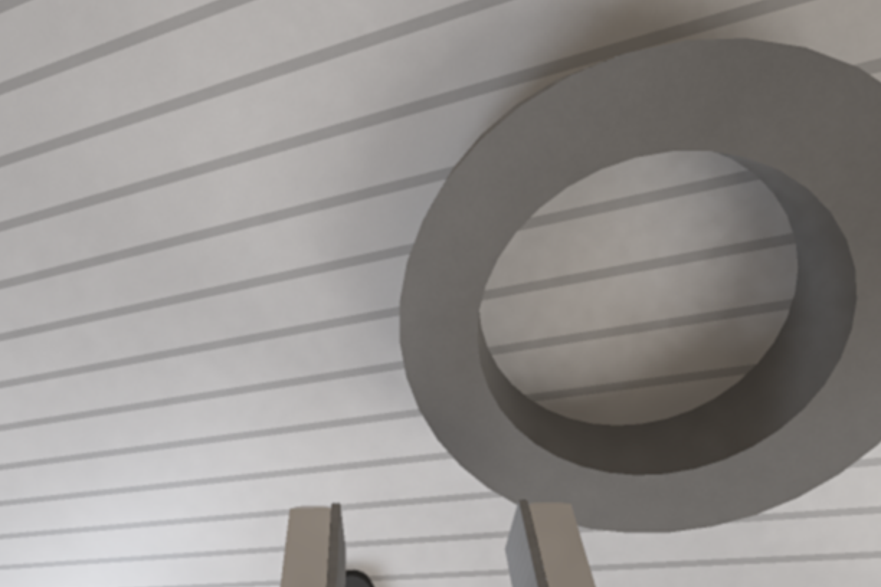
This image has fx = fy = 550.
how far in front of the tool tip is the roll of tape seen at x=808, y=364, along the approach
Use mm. The roll of tape seen at x=808, y=364: 24 millimetres.
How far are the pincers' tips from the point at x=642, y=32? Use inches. I estimate 4.7 inches.
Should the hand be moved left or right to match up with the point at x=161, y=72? Left!
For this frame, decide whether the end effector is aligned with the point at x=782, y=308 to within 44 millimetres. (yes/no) no
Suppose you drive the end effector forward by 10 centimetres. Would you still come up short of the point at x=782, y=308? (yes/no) no
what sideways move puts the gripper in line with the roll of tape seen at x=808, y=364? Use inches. Just about 3.4 inches to the right.
